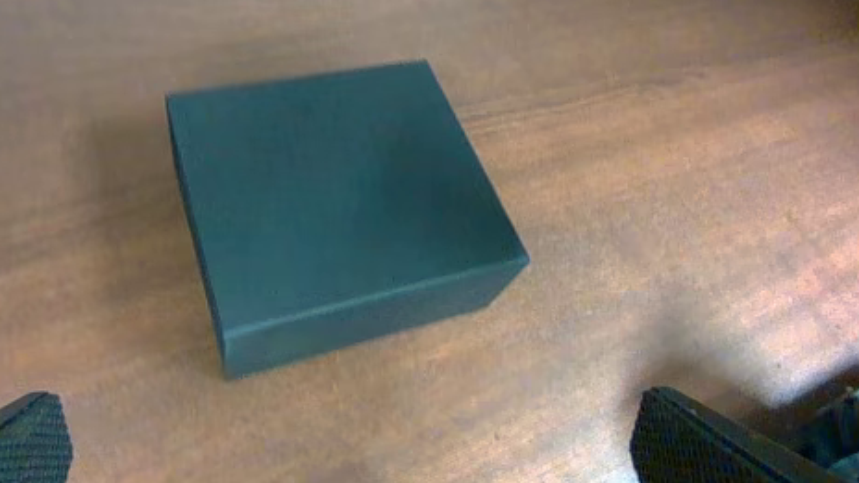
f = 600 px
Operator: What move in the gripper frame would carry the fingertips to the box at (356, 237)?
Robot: right by 0.1 centimetres, down by 11.0 centimetres, forward by 26.2 centimetres
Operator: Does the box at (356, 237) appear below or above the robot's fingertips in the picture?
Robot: above
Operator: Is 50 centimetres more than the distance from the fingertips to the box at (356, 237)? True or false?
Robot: true
